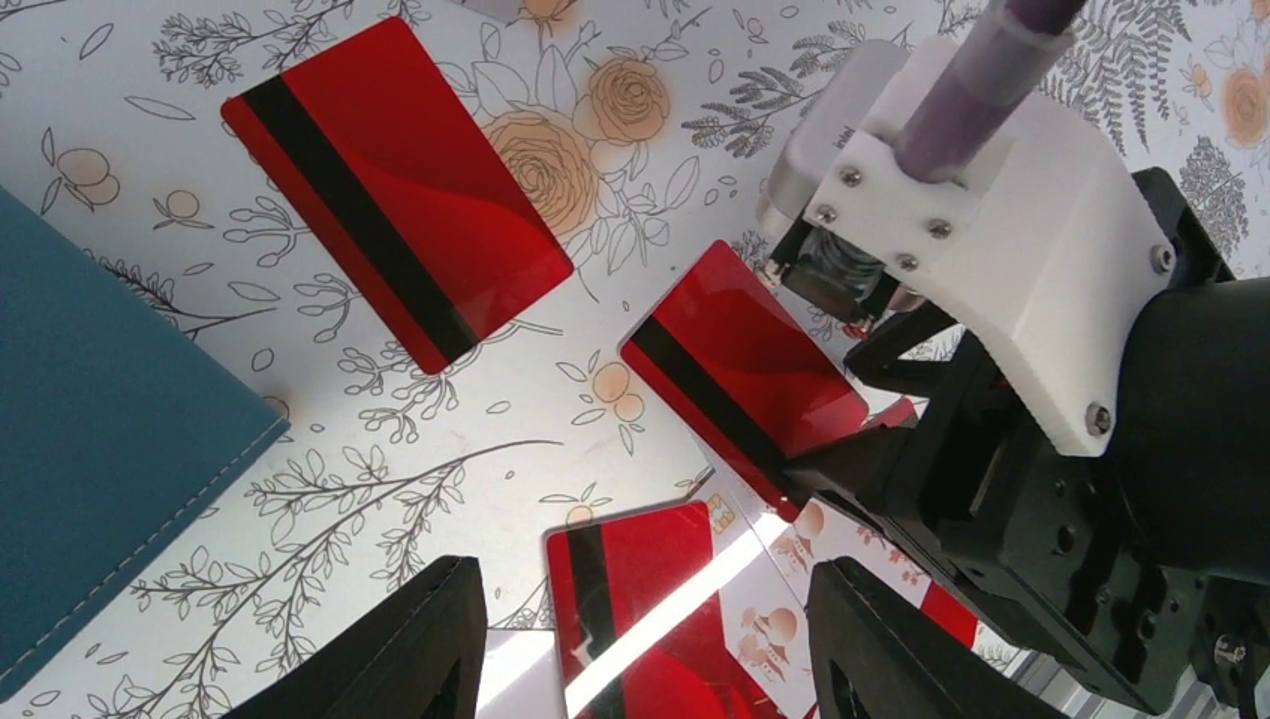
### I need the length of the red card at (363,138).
85mm

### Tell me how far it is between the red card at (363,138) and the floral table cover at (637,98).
83mm

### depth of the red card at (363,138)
173mm

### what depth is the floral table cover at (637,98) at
204mm

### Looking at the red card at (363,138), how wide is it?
54mm

